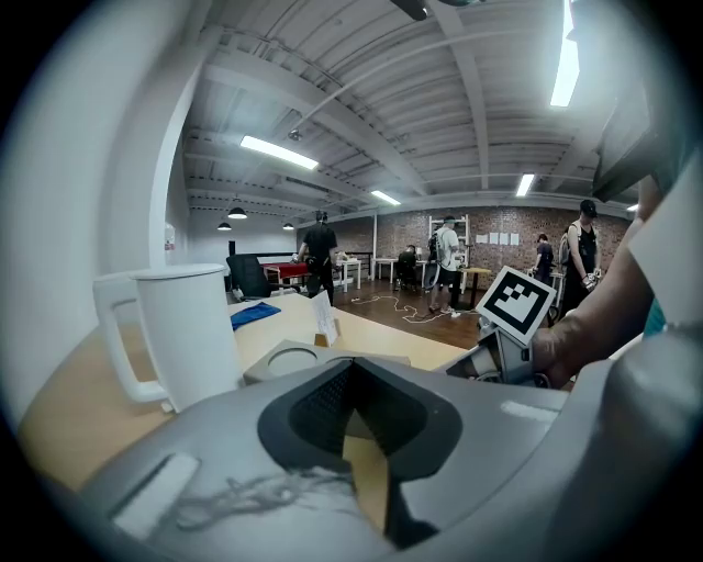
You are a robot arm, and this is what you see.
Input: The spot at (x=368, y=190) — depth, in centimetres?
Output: 483.2 centimetres or so.
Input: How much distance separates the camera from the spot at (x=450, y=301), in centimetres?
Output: 300.8 centimetres from the camera.
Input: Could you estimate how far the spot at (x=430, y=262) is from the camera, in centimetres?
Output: It's about 258.2 centimetres away.
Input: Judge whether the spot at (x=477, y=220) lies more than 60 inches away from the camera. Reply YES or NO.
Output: YES
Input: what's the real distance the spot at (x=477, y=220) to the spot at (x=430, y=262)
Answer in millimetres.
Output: roughly 2739 millimetres
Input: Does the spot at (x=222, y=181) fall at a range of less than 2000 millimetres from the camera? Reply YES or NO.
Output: NO
